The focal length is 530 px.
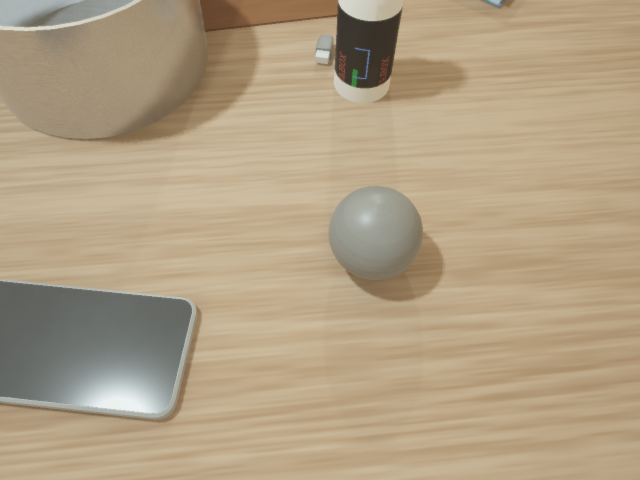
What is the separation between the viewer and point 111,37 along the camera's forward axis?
0.325 metres

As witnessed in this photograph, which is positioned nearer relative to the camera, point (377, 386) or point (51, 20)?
point (377, 386)

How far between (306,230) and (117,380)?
0.146m

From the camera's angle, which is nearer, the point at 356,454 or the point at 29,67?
the point at 356,454

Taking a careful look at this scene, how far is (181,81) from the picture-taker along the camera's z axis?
393 millimetres

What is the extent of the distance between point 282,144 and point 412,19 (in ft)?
0.596

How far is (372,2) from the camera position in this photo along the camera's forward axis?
34.0 centimetres

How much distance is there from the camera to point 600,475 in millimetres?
279

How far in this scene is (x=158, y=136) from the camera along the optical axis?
39.3 centimetres

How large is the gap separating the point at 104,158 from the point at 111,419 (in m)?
0.187

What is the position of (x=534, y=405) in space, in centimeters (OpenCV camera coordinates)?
(12.0, 9.3, 29.7)

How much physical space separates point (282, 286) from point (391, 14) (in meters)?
0.193

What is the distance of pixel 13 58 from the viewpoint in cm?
32.5

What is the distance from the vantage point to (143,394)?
0.288 meters

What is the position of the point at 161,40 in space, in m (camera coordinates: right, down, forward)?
(-0.105, -0.133, 0.353)

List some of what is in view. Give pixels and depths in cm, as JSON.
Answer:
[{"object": "plug", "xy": [324, 49], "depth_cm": 43.1}]

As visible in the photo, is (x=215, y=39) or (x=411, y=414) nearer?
(x=411, y=414)

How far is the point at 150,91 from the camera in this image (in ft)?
1.228
